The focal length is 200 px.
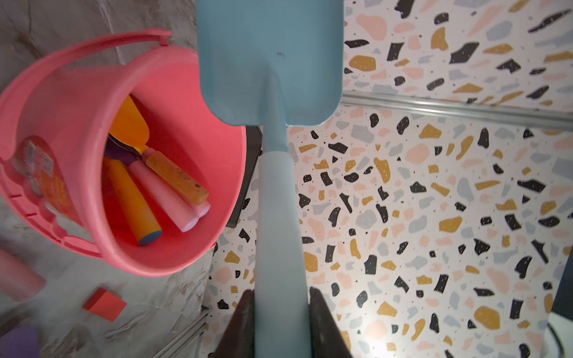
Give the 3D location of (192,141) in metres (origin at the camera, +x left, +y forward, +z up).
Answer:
(0.136, 0.304, 0.064)

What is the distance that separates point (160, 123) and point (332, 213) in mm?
502

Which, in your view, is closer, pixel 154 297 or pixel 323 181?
pixel 154 297

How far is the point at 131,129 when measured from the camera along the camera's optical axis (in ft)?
0.814

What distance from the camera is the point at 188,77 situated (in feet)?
0.692

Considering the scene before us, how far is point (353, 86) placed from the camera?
1.929 feet

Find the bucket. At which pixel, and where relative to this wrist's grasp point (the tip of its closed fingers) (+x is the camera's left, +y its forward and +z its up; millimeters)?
(78, 102), offset (143, 45, 106)

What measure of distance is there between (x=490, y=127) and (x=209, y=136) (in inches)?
29.03

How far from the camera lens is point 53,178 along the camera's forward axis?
14.8cm

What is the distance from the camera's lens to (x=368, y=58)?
1.536ft

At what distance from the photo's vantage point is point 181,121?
0.290 meters

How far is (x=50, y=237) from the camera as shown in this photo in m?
0.184

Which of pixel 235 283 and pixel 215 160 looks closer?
pixel 215 160

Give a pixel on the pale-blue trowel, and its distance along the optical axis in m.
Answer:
(269, 61), 0.112 m

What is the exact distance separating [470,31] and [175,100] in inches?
19.72

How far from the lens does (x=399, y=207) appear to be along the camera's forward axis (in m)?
0.602

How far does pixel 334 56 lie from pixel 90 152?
155mm

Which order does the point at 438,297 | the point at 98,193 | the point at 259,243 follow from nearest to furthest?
the point at 259,243 → the point at 98,193 → the point at 438,297

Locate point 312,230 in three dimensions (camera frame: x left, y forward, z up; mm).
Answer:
(-92, 638, -130)
